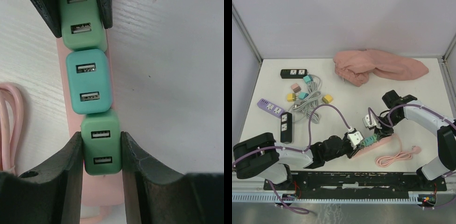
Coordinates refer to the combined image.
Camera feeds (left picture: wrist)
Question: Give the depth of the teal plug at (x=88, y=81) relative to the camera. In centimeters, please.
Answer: 12.4 cm

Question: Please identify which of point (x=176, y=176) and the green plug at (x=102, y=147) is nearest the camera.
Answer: point (x=176, y=176)

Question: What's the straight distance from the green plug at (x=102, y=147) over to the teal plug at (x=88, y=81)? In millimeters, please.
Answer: 42 mm

